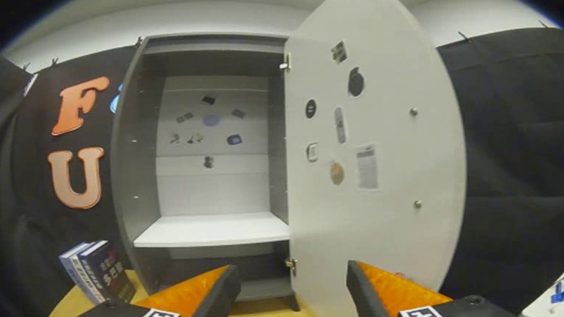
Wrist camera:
Operator: How far back from the lens is pixel (461, 75) in centimetres?
Robot: ~85.7 cm
Operator: How far does the camera sit from pixel (321, 207) in centimetres?
Robot: ~40.3 cm
Operator: Camera-to-pixel (110, 258) range in centimetres?
Robot: ~52.7 cm
Operator: Along the viewing direction, how far away is pixel (168, 283) in centimetres?
Robot: ~54.3 cm
Operator: At what distance from the camera does pixel (258, 282) appear in centimetres?
Robot: ~60.0 cm
Operator: When you look at this picture and think about how far things are from the camera, which would you say is nearer, pixel (477, 108) or pixel (306, 211)?
Robot: pixel (306, 211)
